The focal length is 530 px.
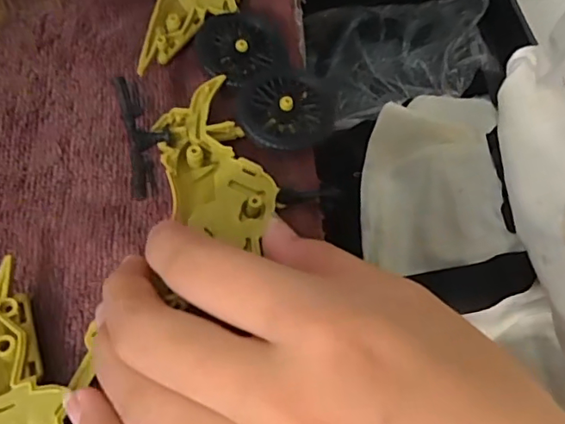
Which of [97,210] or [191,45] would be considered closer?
[97,210]

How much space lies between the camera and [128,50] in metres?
0.232

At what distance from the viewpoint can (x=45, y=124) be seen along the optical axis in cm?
21.5

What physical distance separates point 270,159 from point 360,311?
10.3 centimetres

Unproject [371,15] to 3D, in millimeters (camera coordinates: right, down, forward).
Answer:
(176, -386, 1047)

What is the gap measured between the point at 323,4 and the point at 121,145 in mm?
895

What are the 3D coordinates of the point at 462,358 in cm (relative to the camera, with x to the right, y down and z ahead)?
(4.3, 3.5, 12.7)

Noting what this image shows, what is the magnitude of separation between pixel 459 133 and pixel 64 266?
0.844 ft

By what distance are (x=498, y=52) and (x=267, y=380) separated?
3.392 ft

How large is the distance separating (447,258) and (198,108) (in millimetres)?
177

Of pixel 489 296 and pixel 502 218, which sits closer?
pixel 489 296

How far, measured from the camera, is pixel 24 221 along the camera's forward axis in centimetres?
19.5

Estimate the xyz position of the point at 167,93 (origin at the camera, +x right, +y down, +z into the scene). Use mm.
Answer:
(-48, -50, 224)

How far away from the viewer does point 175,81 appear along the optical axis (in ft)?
0.740

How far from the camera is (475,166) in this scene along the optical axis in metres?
0.324

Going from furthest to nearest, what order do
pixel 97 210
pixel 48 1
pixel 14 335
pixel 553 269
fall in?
pixel 48 1 > pixel 553 269 > pixel 97 210 > pixel 14 335

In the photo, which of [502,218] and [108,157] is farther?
[502,218]

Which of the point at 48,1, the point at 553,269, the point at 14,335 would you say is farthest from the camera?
the point at 48,1

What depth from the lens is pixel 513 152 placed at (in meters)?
0.272

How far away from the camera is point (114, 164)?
0.208m

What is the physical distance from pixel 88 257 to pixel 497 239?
215 millimetres

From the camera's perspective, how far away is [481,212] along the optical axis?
0.305 metres

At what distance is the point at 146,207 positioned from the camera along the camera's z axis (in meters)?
0.201
